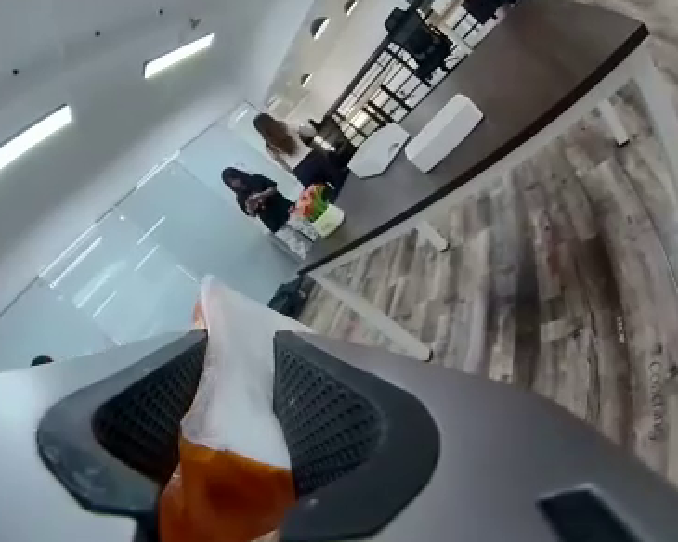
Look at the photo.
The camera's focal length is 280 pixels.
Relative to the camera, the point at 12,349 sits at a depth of 5.6 ft.
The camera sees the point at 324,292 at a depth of 9.6 ft.
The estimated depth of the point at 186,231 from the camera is 9.7 ft.
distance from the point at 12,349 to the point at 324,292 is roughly 11.1 ft
